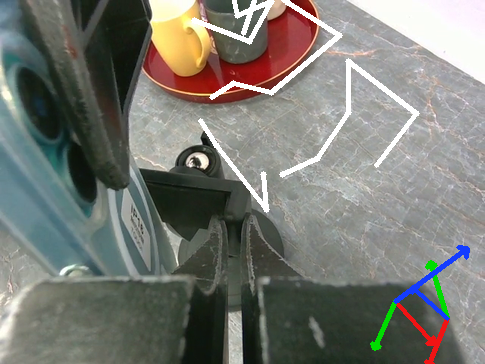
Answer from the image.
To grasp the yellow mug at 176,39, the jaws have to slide left.
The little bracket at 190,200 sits 0.033 meters from the gripper's fingertips.
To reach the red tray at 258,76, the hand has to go right.
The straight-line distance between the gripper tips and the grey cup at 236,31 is 0.352 meters.
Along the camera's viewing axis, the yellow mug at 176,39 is 0.405 meters out.
